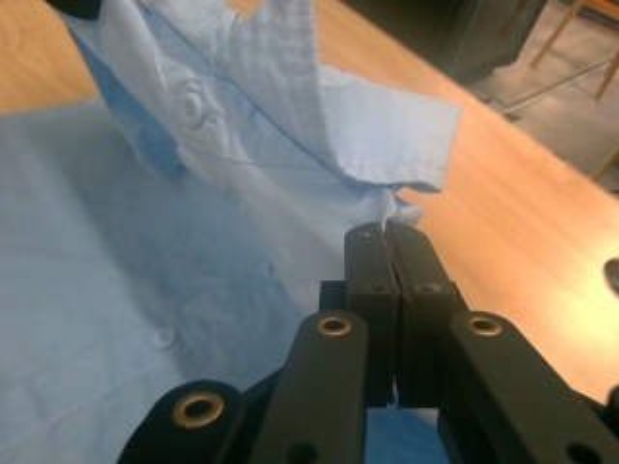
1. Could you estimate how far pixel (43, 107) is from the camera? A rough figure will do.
From the viewpoint of this photo, pixel (43, 107) is 331 mm away.
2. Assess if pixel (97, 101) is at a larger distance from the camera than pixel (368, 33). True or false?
false
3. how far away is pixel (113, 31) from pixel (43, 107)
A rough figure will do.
The real-world distance between pixel (43, 107) and pixel (113, 31) is approximately 195 mm.
